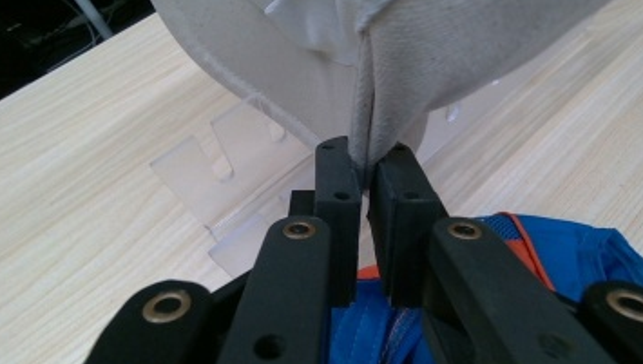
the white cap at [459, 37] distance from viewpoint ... 87 mm
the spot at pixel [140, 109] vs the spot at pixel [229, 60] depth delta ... 177 mm
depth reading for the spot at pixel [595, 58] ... 262 mm
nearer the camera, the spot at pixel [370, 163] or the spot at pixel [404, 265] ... the spot at pixel [404, 265]
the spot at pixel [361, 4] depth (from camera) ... 84 mm
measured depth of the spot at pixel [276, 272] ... 64 mm
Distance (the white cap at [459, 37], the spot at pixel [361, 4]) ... 24 mm
